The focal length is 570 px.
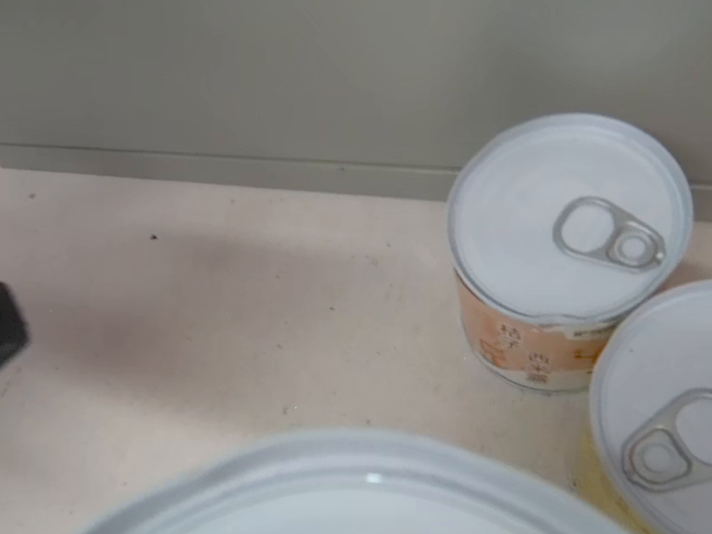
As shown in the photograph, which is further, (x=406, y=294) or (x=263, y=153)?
(x=263, y=153)

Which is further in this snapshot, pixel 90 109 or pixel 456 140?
pixel 90 109

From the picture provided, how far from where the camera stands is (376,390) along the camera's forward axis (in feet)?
0.805

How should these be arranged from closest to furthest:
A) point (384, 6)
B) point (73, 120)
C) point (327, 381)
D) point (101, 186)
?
1. point (384, 6)
2. point (327, 381)
3. point (73, 120)
4. point (101, 186)

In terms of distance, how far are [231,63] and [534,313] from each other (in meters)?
0.160

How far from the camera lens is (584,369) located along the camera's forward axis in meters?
0.204

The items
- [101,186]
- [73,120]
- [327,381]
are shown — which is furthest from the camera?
[101,186]

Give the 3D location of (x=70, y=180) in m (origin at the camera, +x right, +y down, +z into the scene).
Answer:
(-0.181, -0.049, 0.369)

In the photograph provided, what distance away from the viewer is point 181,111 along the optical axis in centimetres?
29.0

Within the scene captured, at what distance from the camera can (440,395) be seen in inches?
9.30

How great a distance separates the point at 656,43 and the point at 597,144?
0.101 ft

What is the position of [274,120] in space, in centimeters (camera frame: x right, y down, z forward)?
(-3.8, -6.1, 27.6)

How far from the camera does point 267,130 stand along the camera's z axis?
0.932 ft

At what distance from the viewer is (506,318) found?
18.5cm

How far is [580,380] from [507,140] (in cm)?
8.7

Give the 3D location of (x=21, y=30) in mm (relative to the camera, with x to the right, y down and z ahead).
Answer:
(-153, -98, 274)

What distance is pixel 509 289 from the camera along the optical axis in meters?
0.187

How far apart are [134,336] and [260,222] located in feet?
0.284

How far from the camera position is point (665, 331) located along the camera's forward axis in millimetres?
166

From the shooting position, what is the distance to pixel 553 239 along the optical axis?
0.625ft

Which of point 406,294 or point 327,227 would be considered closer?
point 406,294

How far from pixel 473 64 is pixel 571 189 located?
0.185ft

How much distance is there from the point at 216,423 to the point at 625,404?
17.5cm
